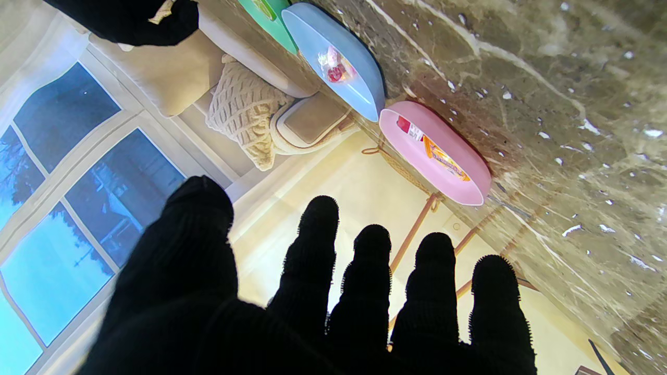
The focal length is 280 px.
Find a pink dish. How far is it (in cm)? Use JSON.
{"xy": [466, 191], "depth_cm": 30.4}
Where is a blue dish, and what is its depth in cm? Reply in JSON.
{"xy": [316, 32], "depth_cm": 24.9}
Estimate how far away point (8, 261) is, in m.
0.551
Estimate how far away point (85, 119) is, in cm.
60.4
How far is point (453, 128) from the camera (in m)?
0.245
